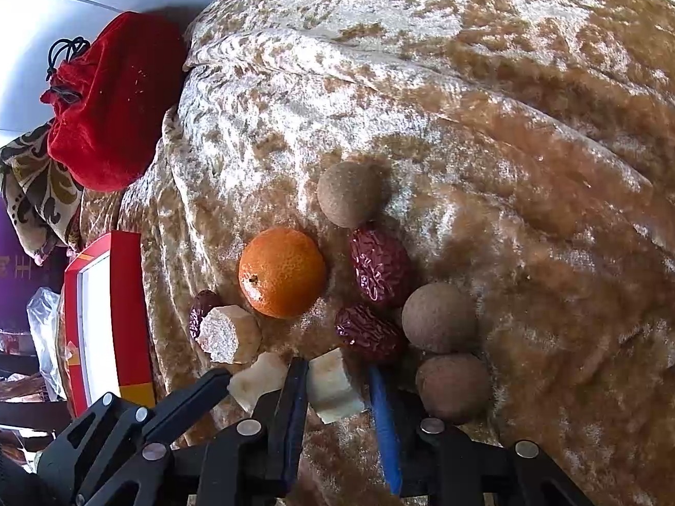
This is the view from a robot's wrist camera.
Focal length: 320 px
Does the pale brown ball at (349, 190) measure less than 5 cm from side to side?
yes

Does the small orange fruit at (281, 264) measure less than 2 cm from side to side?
no

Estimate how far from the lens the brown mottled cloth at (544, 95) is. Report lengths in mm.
67 mm

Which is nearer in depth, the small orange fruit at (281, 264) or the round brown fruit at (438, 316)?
the round brown fruit

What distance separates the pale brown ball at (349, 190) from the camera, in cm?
9.9 cm

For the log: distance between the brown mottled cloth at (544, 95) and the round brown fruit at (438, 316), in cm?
7.7 cm

